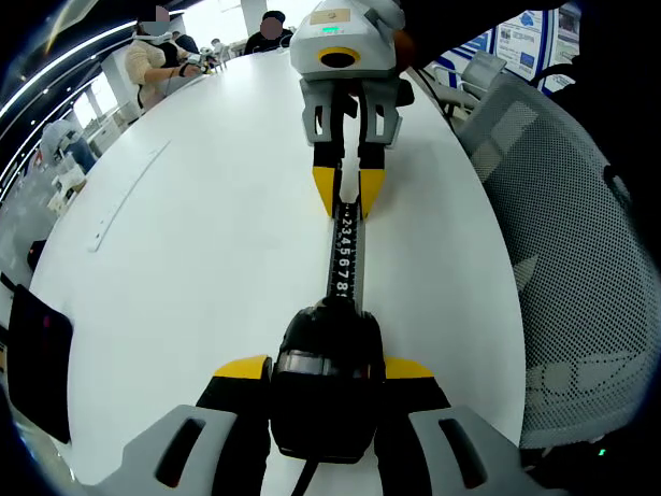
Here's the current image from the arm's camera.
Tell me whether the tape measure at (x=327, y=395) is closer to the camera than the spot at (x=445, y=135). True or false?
True
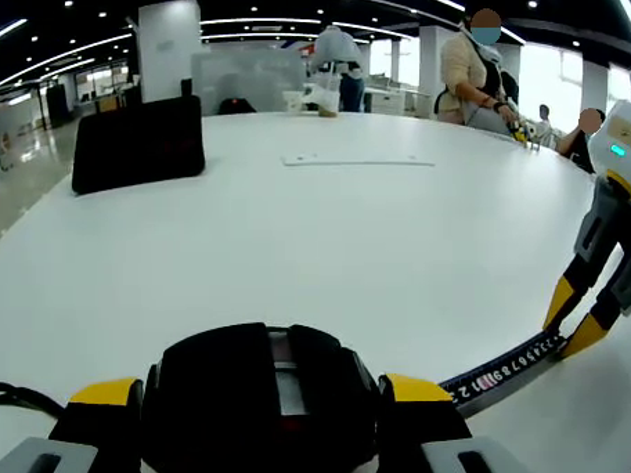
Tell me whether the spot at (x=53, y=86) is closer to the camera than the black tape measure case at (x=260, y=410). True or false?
False
